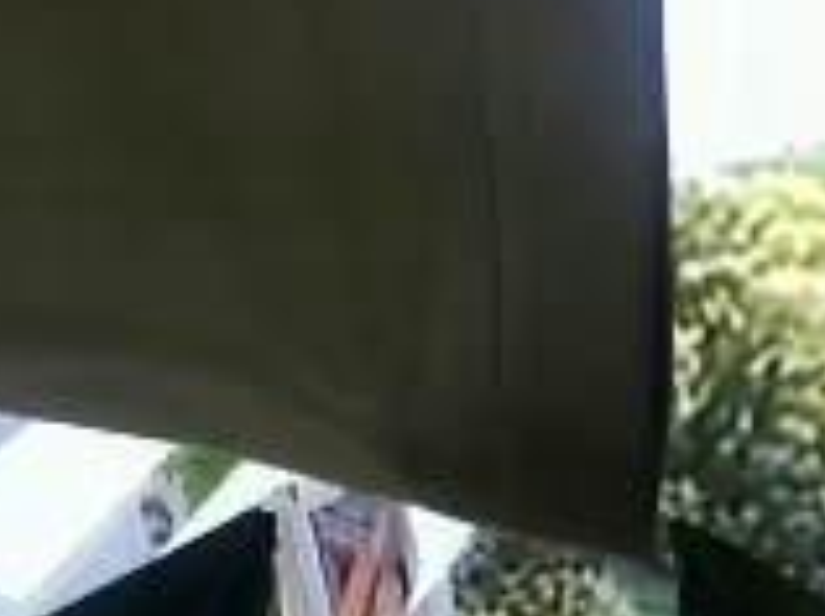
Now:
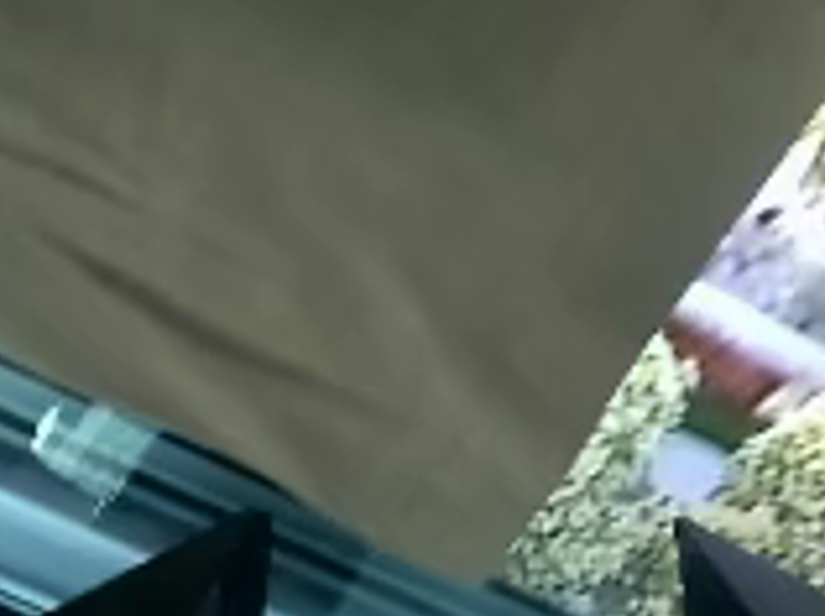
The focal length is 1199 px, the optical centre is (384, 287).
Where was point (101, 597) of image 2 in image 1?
on the gripper
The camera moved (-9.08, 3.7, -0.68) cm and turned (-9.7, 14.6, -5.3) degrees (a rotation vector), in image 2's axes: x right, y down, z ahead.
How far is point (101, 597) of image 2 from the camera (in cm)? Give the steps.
Match in image 1: it moves with the camera, so can't triangulate
Depth by eye ~ 14.6 cm
